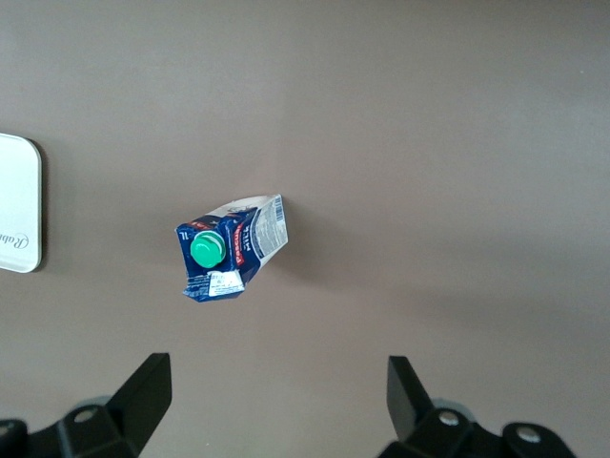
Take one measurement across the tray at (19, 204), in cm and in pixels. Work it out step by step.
True size ≈ 21.8 cm
Opposite edges: (21, 137), (21, 272)
Apparent size = 272 - 137 = 135 px
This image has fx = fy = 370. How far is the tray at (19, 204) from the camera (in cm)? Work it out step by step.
Depth = focal length · true size / apparent size = 370 · 21.8 / 135 = 59.7 cm
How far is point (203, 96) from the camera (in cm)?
50.9
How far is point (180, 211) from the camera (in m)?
0.551
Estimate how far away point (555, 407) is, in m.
0.528
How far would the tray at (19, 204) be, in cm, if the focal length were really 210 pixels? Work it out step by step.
Depth = focal length · true size / apparent size = 210 · 21.8 / 135 = 33.9 cm
